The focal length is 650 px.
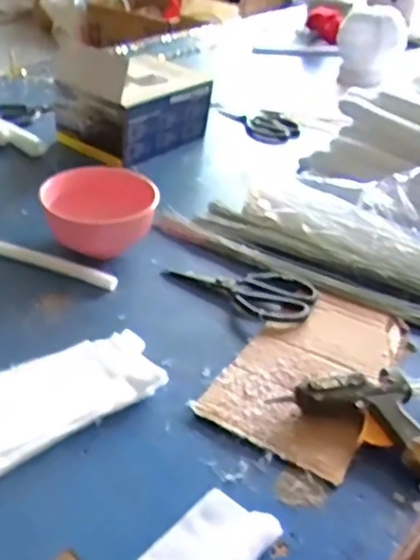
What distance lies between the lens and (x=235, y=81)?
159.0 cm

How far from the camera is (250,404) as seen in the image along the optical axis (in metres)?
0.631

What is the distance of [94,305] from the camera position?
2.471 ft

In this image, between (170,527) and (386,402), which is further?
(386,402)

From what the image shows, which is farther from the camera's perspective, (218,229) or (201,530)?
(218,229)

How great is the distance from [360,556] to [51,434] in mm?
272

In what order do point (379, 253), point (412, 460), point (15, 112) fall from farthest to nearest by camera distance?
1. point (15, 112)
2. point (379, 253)
3. point (412, 460)

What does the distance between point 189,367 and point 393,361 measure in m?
0.210

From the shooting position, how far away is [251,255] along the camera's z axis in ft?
2.773

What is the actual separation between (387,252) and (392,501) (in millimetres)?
357

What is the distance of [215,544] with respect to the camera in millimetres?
498

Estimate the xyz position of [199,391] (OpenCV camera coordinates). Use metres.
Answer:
(-0.011, 0.110, 0.643)

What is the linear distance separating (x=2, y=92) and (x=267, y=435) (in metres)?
0.991

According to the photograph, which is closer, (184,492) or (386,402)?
(184,492)

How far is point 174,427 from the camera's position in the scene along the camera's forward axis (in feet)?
1.995

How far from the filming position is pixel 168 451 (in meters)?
0.585

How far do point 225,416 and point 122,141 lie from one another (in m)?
0.580

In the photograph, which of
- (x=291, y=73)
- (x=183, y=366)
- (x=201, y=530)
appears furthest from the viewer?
(x=291, y=73)

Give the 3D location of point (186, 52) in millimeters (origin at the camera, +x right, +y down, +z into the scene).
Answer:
(-59, -562, 1612)

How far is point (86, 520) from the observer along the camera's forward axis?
518 mm

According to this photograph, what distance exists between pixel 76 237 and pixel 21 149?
0.371 meters

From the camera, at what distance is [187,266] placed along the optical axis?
82.0cm

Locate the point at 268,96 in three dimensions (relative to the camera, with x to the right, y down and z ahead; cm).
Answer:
(13.6, -43.6, 156.6)
